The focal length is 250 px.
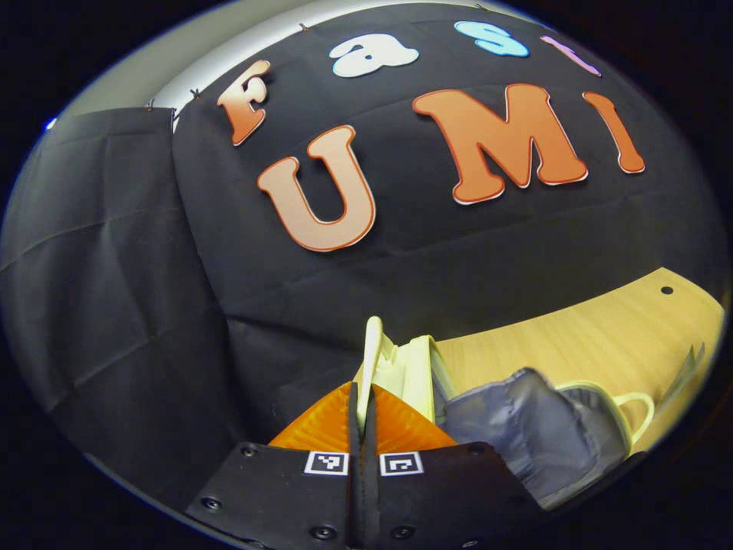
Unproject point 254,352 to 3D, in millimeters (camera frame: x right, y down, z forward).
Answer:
(-303, 239, 584)

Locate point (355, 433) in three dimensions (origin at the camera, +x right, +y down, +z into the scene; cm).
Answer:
(-0.4, 7.6, 8.3)

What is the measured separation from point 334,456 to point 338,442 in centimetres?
1.5

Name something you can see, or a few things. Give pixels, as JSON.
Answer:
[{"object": "tube", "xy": [686, 367]}, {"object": "suitcase lid", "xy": [408, 370]}]

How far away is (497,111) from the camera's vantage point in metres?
0.266

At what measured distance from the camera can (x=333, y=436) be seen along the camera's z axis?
8.0cm

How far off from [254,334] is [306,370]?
17.7 centimetres

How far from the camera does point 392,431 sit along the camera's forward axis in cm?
8.7

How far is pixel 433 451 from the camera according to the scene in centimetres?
6.3

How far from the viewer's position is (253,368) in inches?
22.72

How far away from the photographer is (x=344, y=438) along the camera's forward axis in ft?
0.259

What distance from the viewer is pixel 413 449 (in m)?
0.072

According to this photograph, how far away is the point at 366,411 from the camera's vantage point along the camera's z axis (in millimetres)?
104
